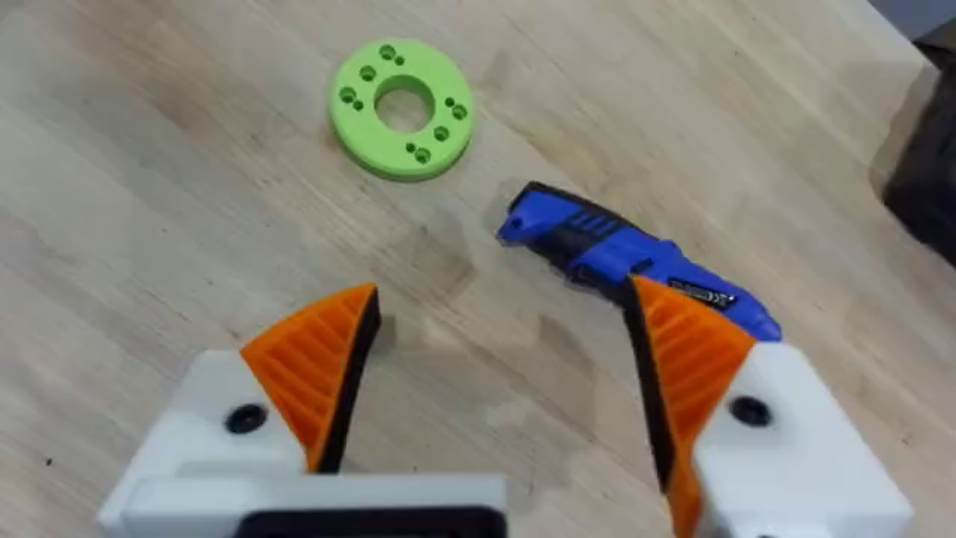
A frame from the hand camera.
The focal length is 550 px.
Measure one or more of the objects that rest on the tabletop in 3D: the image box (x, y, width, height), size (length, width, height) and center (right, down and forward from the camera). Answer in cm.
green plastic ring: [329, 39, 145, 143], [8.8, 8.7, 2.1], [-4.9, -9.9, 34.9] cm

